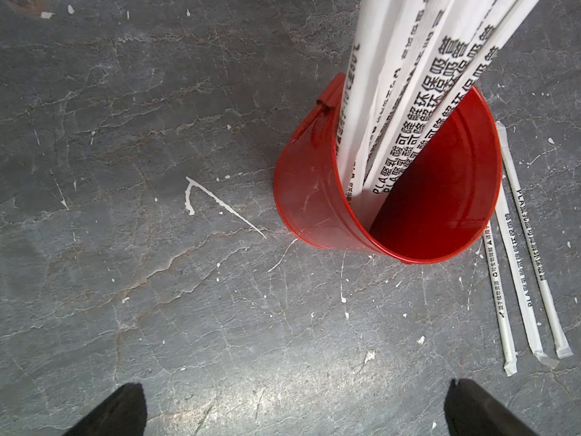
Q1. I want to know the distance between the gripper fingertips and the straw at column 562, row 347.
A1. 37 centimetres

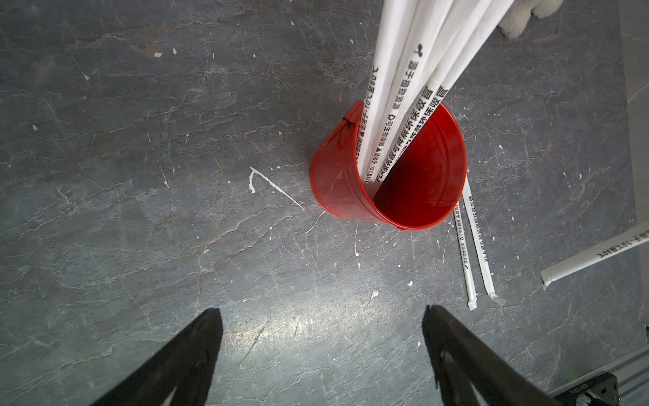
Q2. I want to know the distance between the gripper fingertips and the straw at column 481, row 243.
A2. 32 centimetres

